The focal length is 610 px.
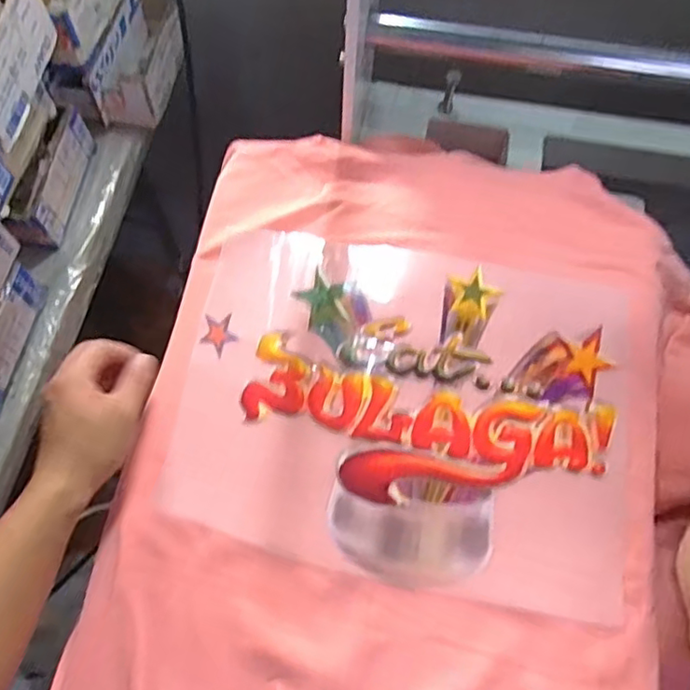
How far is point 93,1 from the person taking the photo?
670 mm

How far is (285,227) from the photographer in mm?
562

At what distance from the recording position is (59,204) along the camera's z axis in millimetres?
682

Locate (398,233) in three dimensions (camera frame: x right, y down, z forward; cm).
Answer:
(4.7, -10.0, 55.6)

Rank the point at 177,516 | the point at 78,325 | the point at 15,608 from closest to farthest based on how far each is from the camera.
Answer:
the point at 15,608 → the point at 177,516 → the point at 78,325

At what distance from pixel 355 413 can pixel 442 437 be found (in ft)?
0.23

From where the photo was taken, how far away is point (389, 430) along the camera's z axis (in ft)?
1.62

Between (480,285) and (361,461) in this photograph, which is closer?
(361,461)

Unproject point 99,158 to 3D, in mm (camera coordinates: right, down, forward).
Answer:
(-312, -236, 751)

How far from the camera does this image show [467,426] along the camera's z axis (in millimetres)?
500

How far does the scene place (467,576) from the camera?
1.498ft

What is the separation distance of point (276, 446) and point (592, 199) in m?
0.36

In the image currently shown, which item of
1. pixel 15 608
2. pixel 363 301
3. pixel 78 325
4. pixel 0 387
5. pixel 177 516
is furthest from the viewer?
pixel 78 325

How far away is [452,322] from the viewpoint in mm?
533

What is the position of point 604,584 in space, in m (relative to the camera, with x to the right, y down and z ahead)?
(0.187, 0.174, 0.460)

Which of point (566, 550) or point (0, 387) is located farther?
point (0, 387)

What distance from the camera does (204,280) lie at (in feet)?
1.77

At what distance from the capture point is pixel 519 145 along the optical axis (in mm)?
890

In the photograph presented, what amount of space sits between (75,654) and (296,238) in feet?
1.25

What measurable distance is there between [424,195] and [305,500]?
11.54 inches

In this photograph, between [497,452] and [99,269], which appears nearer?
[497,452]

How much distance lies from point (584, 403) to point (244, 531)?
0.29 meters

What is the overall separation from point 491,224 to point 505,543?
27.3cm
